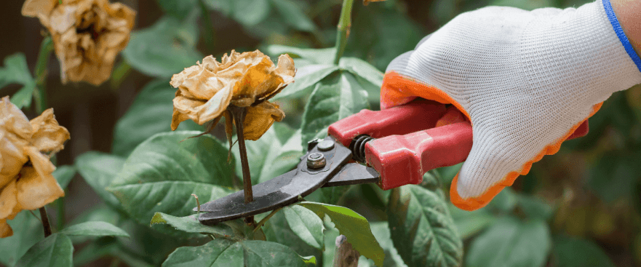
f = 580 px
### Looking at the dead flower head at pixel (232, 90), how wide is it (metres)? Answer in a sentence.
In reality, the dead flower head at pixel (232, 90) is 0.054 m wide.

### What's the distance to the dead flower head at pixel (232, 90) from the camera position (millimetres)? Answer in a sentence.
The range from the camera to the dead flower head at pixel (232, 90) is 252 mm.

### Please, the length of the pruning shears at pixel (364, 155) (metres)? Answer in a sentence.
End to end, the pruning shears at pixel (364, 155) spans about 0.209 m.

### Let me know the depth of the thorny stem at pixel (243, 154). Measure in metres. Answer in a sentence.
The thorny stem at pixel (243, 154) appears at a camera distance of 0.286 m.

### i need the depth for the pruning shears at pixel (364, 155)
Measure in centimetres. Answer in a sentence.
The distance from the camera to the pruning shears at pixel (364, 155) is 31.0 cm.

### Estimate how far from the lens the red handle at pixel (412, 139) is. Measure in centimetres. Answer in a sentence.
Seen from the camera, the red handle at pixel (412, 139) lies at a depth of 30.0 cm.

